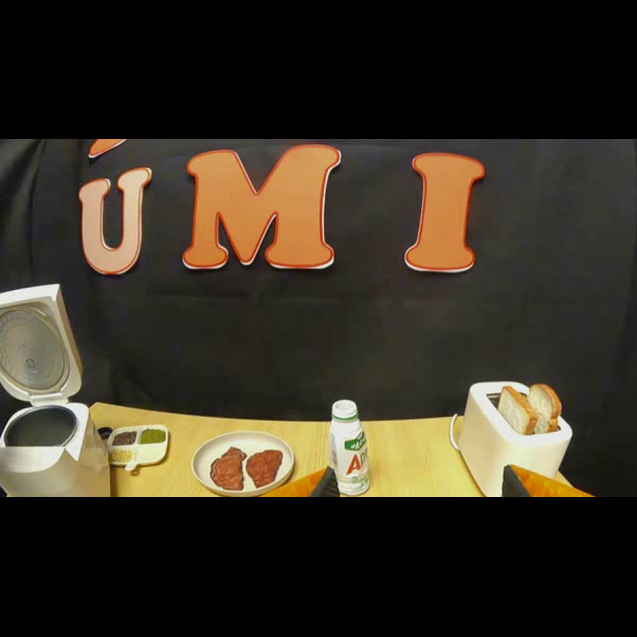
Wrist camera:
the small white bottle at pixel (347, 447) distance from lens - 48.3cm
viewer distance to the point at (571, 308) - 68.9cm
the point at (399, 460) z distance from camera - 60.0cm
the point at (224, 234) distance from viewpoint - 74.1cm
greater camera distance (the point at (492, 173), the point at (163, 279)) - the point at (163, 279)
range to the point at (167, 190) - 70.9cm
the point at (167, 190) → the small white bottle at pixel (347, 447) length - 73.5cm
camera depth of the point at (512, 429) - 40.1cm
